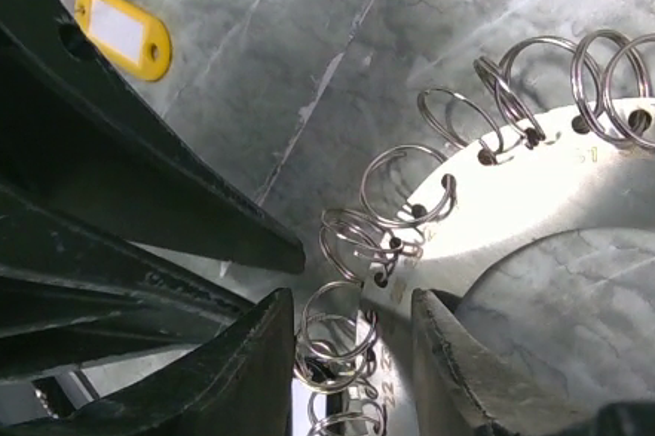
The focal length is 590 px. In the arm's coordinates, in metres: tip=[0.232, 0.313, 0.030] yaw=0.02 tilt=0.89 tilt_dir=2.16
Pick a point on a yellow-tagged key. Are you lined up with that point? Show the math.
Yellow-tagged key: at (119, 31)
Spot straight below the gripper: (384, 288)
Offset right in the picture ≈ -0.103 m
Offset up in the picture ≈ 0.078 m
Picture right, in the arm's axes = (cos(yaw), sin(yaw)) = (cos(0.02), sin(0.02)) = (1.000, 0.020)
Picture up, in the arm's axes = (-sin(yaw), cos(yaw)) = (-0.020, 1.000)
Move = offset right × picture right + offset up × picture up = -0.103 × (1.000, 0.020) + 0.078 × (-0.020, 1.000) = (-0.105, 0.076) m
Target = tip + move = (0.232, 0.313) + (-0.105, 0.076) = (0.127, 0.389) m
Distance to move = √((-0.105)² + 0.076²) = 0.130 m
Lined up (within 0.02 m)? 0.130 ≥ 0.02, so no
